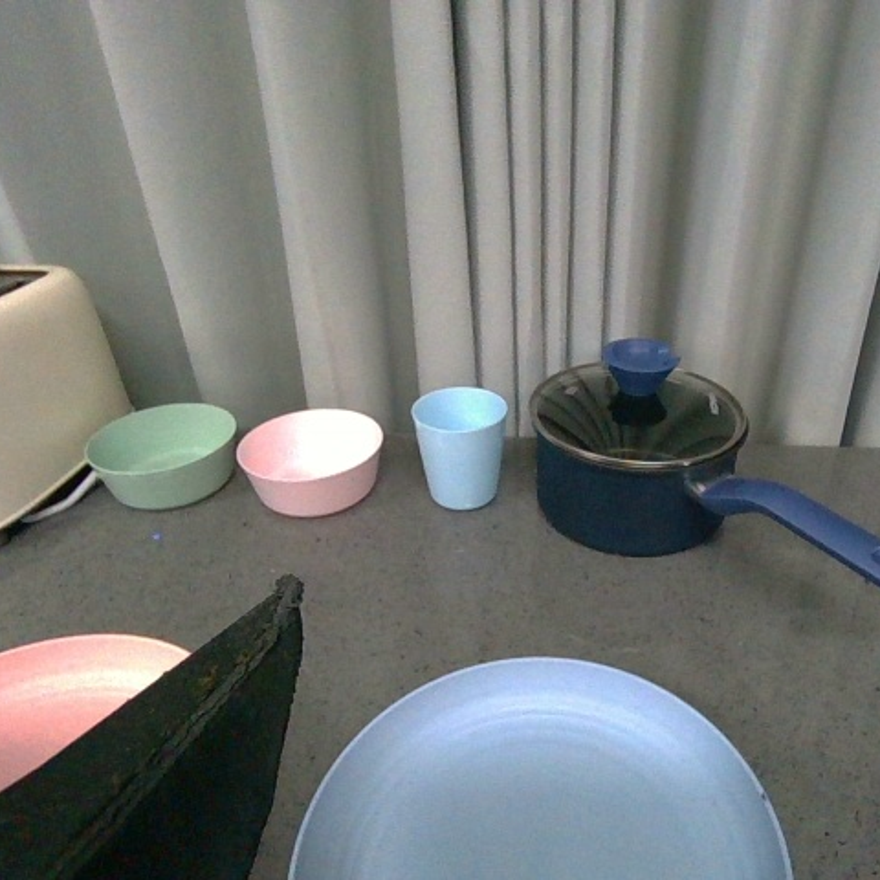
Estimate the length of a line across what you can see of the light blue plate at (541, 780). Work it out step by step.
Real size ≈ 20.6 cm
Edges: (332, 768), (748, 768)
Apparent size = 748 - 332 = 416 px
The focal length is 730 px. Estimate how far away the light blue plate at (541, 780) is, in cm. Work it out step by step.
Distance = focal length · real size / apparent size = 730 · 20.6 / 416 = 36.1 cm
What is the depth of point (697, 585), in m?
0.531
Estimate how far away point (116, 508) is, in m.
0.611
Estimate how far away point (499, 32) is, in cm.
53.2
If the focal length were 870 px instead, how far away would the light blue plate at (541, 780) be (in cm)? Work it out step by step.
Distance = focal length · real size / apparent size = 870 · 20.6 / 416 = 43.1 cm
